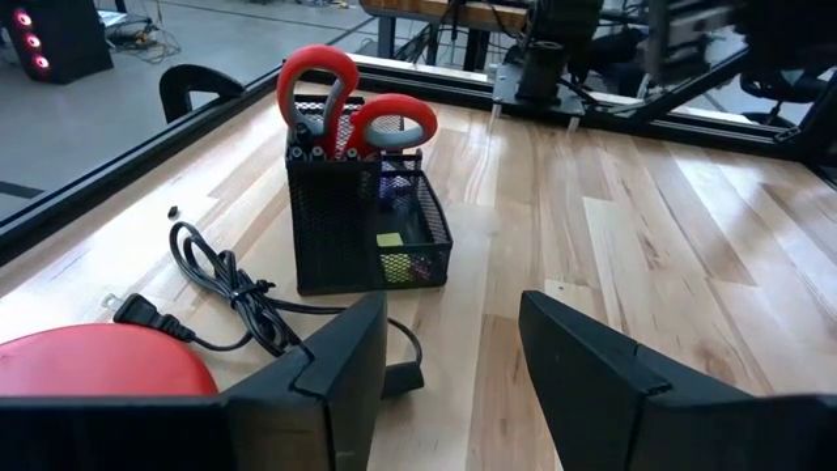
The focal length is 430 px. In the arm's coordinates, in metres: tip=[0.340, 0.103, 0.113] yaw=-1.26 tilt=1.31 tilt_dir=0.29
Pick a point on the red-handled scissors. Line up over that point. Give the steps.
Red-handled scissors: pixel (311, 135)
Spot straight below the gripper: below the image
Offset right in the image ≈ -0.069 m
Offset up in the image ≈ 0.138 m
Image right, in the arm's axes = (cos(yaw), sin(yaw)) = (cos(-1.26), sin(-1.26)) = (0.306, -0.952)
Image up, in the arm's axes = (-sin(yaw), cos(yaw)) = (0.952, 0.306)
Move = offset right · image right + offset up · image up = -0.069 · (0.306, -0.952) + 0.138 · (0.952, 0.306) = (0.110, 0.108) m
Target = tip + move = (0.340, 0.103) + (0.110, 0.108) = (0.450, 0.211) m
Distance to move = √(0.110² + 0.108²) = 0.154 m
Lined up before moving (within 0.02 m)? 0.154 ≥ 0.02, so no
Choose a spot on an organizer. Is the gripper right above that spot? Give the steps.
Organizer: pixel (373, 242)
Spot straight below the gripper: below the image
Offset right in the image ≈ -0.034 m
Offset up in the image ≈ 0.141 m
Image right, in the arm's axes = (cos(yaw), sin(yaw)) = (cos(-1.26), sin(-1.26)) = (0.306, -0.952)
Image up, in the arm's axes = (-sin(yaw), cos(yaw)) = (0.952, 0.306)
Move = offset right · image right + offset up · image up = -0.034 · (0.306, -0.952) + 0.141 · (0.952, 0.306) = (0.124, 0.076) m
Target = tip + move = (0.340, 0.103) + (0.124, 0.076) = (0.464, 0.179) m
Distance to move = √(0.124² + 0.076²) = 0.145 m
Lined up (within 0.02 m)? 0.145 ≥ 0.02, so no
